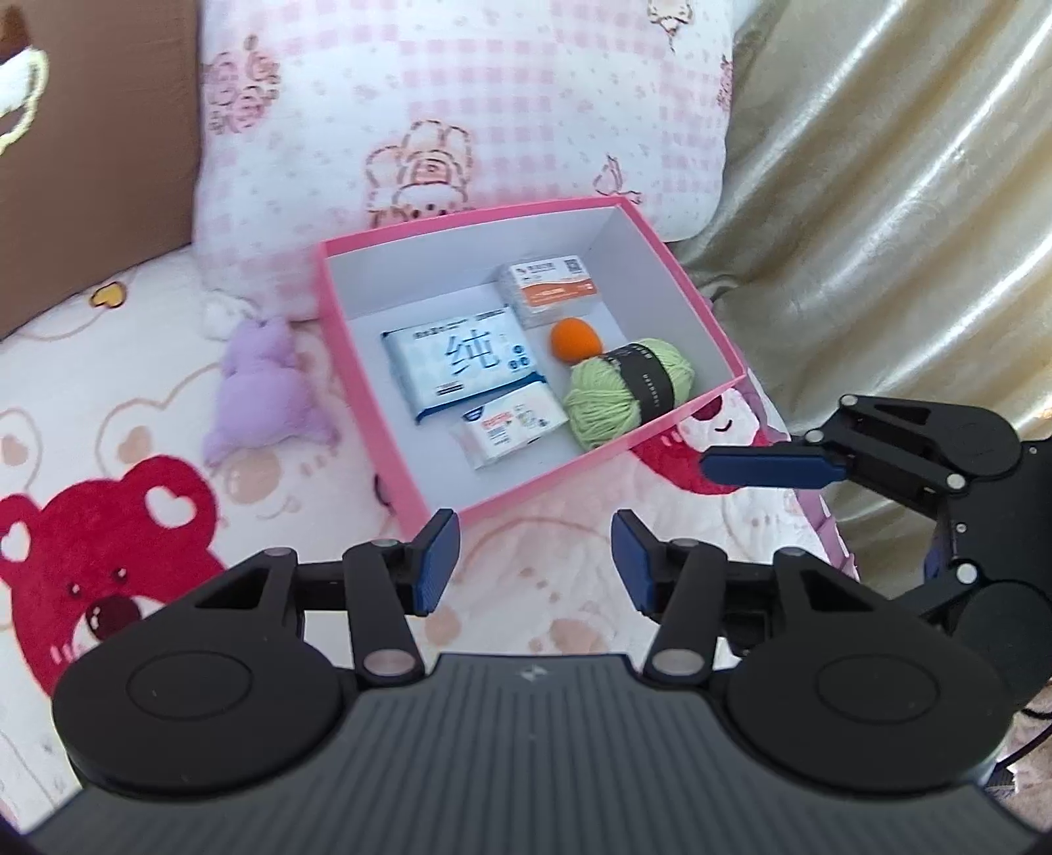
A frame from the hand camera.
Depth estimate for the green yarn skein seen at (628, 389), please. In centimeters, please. About 38.6 centimeters.
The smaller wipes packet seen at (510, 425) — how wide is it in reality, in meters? About 0.044 meters.
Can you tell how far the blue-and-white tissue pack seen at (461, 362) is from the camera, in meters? About 0.400 meters.
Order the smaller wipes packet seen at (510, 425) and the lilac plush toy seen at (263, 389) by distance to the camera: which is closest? The lilac plush toy.
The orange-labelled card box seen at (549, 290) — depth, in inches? About 17.6 inches.
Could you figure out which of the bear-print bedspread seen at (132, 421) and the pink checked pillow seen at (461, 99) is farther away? The pink checked pillow.
